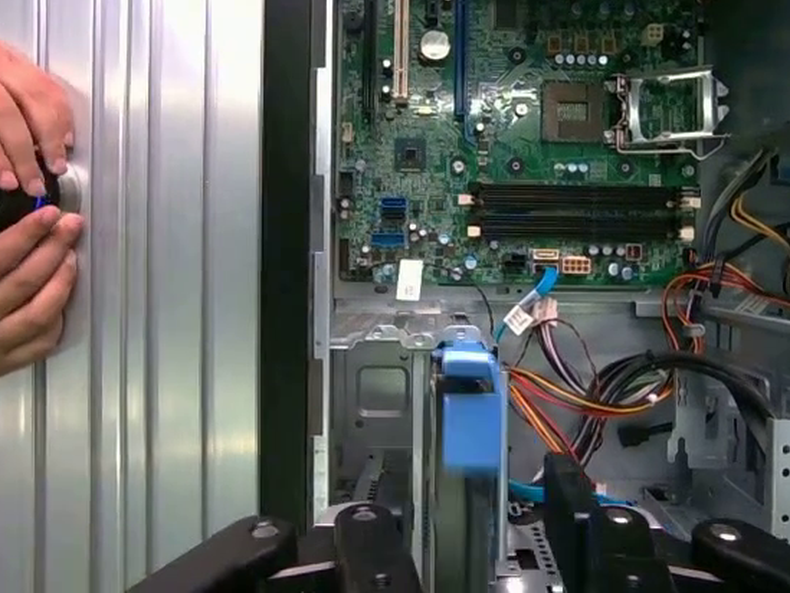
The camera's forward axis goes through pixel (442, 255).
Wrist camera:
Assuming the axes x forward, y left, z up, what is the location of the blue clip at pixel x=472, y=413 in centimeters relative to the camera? (19.8, -1.1, -5.5)
